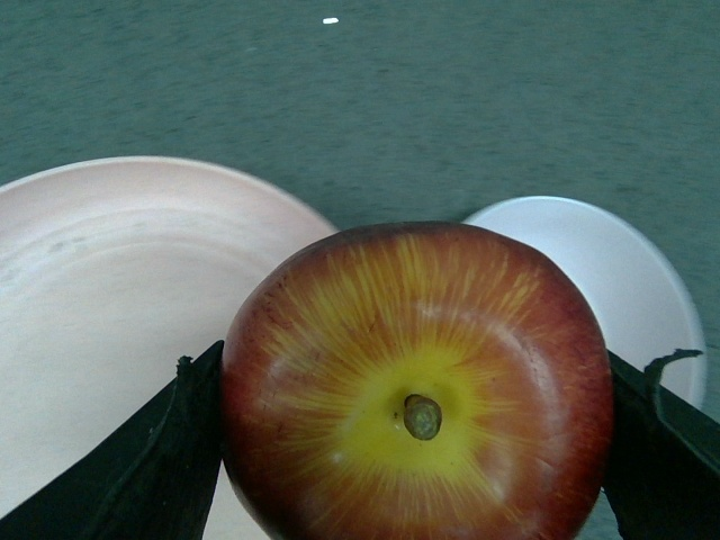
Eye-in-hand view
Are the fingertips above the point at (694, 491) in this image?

yes

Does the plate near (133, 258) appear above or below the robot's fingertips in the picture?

above

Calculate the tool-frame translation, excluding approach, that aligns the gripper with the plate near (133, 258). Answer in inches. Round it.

left by 4 and down by 1

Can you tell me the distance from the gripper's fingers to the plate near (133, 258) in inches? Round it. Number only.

6

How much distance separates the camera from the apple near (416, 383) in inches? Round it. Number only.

3

